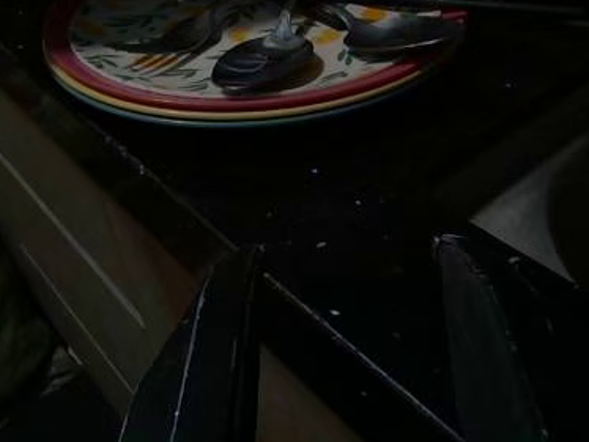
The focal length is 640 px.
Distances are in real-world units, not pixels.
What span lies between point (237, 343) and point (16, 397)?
46.81 inches

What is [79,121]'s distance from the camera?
0.977 feet

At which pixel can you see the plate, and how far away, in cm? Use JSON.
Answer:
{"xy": [244, 101], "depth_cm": 24.4}

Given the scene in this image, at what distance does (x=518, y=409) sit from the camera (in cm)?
7.3

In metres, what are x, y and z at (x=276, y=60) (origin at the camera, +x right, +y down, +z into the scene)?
(-0.008, -0.069, 0.265)

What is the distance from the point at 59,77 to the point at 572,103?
24.5cm

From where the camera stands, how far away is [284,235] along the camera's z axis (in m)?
0.228

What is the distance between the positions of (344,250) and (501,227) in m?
0.080

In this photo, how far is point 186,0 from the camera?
34.1 centimetres

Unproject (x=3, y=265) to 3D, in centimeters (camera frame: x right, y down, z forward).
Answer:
(-50.2, 7.3, 110.6)

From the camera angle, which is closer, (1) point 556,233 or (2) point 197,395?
(2) point 197,395

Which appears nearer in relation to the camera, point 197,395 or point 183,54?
point 197,395

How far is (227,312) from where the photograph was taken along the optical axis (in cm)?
8.7

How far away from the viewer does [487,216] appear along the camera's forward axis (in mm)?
268

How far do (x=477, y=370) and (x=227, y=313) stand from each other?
0.112 feet

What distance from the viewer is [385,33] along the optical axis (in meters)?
0.275

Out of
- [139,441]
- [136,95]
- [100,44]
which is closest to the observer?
[139,441]

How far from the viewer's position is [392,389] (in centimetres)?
18.1
